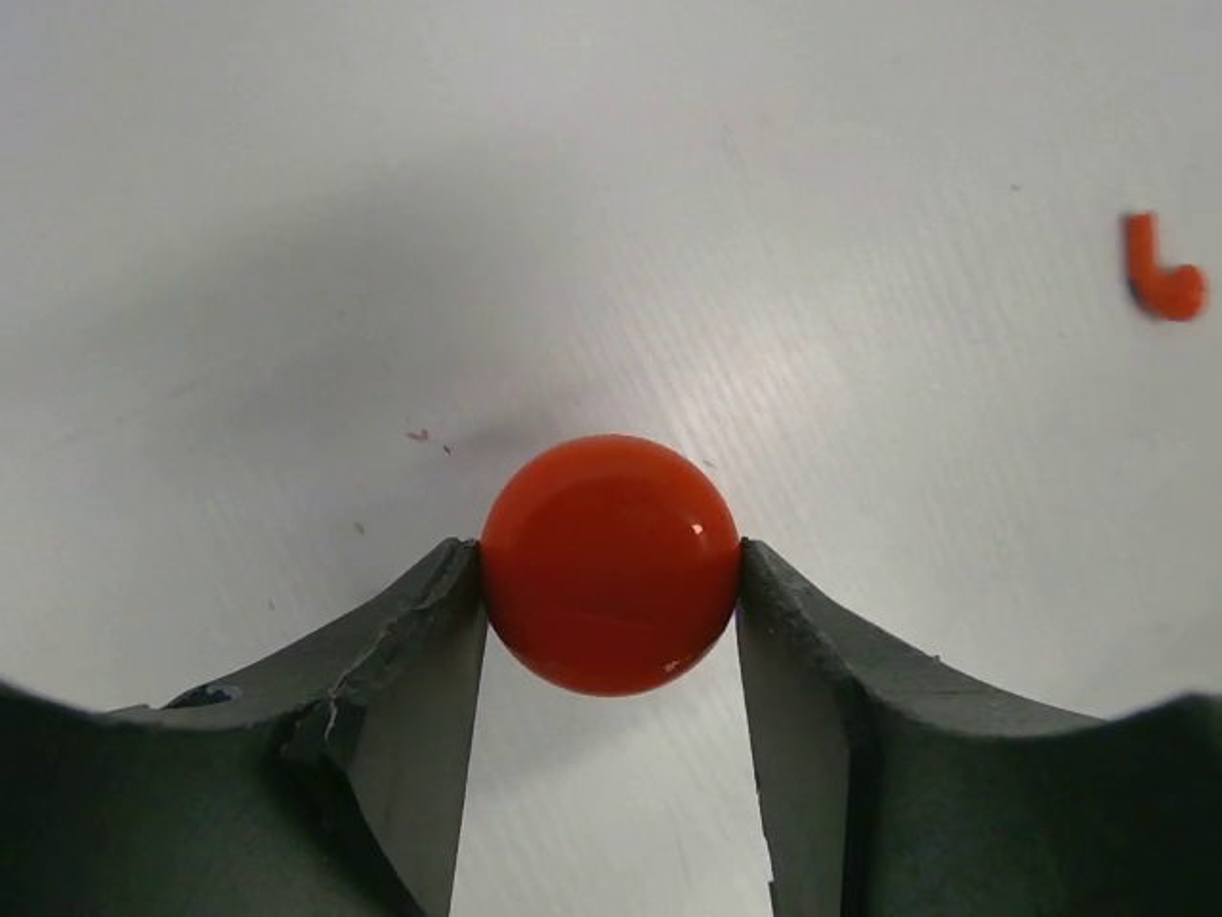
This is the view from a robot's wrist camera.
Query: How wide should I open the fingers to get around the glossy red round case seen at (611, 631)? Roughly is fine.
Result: 5 centimetres
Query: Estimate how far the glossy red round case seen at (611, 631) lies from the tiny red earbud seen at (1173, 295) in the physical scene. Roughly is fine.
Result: 18 centimetres
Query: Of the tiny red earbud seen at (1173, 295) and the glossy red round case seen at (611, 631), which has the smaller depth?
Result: the glossy red round case
